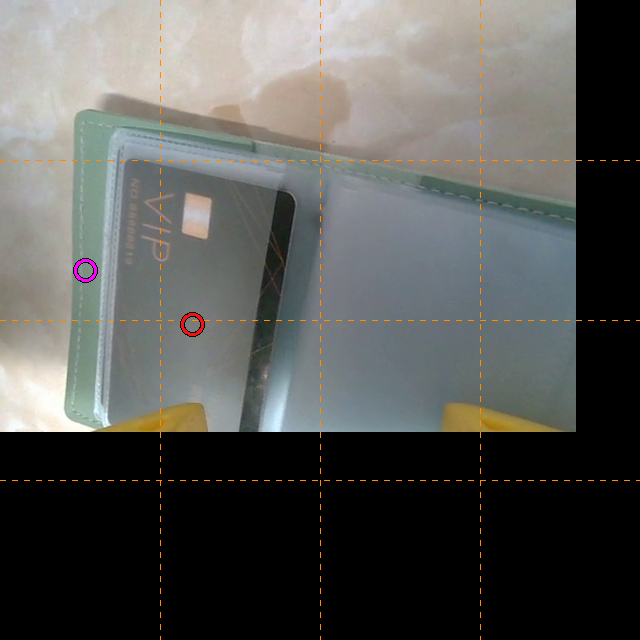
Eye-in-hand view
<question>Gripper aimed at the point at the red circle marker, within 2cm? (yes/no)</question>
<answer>no</answer>
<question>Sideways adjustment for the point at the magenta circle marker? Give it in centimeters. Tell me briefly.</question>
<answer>Roughly 7.6cm left.</answer>
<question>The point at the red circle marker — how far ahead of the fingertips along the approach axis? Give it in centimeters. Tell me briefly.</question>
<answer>Roughly 3.0cm ahead of the tips.</answer>
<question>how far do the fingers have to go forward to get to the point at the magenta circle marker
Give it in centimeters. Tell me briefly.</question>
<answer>5.1cm or so.</answer>
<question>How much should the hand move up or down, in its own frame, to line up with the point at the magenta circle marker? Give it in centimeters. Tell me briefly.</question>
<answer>Roughly 1.2cm up.</answer>
